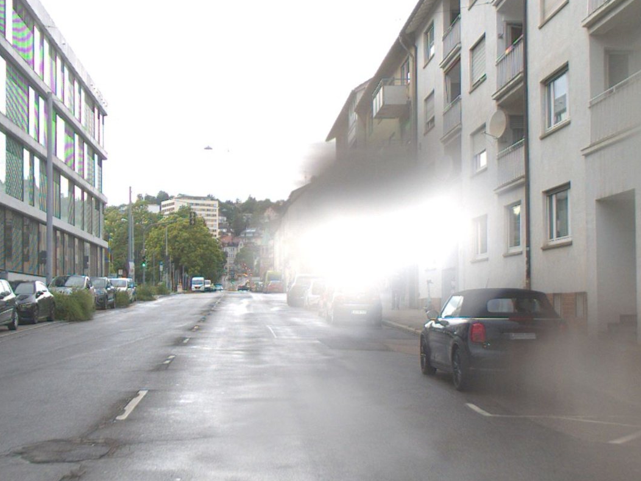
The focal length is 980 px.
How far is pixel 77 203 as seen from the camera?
2710 inches

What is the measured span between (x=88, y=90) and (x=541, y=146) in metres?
52.9

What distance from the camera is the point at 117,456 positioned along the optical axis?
830 cm

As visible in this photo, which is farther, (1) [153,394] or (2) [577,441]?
(1) [153,394]

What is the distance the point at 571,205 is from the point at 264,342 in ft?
26.6

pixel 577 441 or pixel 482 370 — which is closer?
pixel 577 441

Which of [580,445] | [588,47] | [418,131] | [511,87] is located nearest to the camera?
[580,445]

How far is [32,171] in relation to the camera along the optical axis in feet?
179

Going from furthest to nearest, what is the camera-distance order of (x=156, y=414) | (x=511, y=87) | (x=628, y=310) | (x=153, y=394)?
(x=511, y=87), (x=628, y=310), (x=153, y=394), (x=156, y=414)

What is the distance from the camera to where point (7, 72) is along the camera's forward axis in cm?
4896

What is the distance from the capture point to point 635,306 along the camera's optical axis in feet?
69.9

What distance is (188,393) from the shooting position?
12.7 metres

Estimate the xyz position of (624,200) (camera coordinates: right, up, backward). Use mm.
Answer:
(6676, 841, -22064)

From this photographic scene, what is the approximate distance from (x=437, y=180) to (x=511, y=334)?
86.1 feet

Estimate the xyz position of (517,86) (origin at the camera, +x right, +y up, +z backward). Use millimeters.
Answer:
(5580, 4154, -28371)

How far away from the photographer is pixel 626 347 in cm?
1865

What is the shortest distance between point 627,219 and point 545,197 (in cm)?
471

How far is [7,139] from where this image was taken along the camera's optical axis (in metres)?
48.7

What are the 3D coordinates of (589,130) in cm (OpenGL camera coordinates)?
(606, 235, -2268)

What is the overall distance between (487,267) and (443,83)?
9345 millimetres

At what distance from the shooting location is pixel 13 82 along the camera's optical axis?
165 feet

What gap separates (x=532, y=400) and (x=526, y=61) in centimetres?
1583

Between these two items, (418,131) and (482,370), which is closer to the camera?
(482,370)
